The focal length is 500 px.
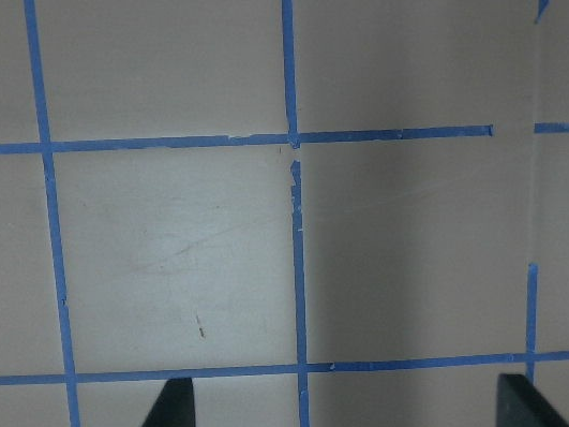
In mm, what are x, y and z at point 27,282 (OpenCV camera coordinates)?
(-258, 69, 509)

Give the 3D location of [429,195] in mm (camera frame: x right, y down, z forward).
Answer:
(144, -18, 489)

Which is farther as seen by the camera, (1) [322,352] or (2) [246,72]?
(1) [322,352]

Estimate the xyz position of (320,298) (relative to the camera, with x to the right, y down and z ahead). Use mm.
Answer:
(37, 87, 509)

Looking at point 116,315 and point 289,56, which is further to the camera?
point 116,315

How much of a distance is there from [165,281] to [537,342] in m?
0.391

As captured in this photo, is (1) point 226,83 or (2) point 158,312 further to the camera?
(2) point 158,312

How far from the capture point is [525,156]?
0.482 meters

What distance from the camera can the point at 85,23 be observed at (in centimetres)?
46.7

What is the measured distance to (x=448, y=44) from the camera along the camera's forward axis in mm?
465

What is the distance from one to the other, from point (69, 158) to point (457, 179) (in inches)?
14.93

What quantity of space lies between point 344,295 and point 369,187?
114 millimetres

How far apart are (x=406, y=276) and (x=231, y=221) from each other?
0.186m

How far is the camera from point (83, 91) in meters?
0.477

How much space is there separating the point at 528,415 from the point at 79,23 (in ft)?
1.585

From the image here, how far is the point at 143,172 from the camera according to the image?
0.489 metres

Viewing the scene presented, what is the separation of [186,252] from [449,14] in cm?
34.2

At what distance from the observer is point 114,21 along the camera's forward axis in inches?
18.35

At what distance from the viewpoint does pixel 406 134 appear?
47.9cm

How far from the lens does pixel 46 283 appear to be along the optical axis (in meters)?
0.509

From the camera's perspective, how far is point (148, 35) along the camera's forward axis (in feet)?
1.535
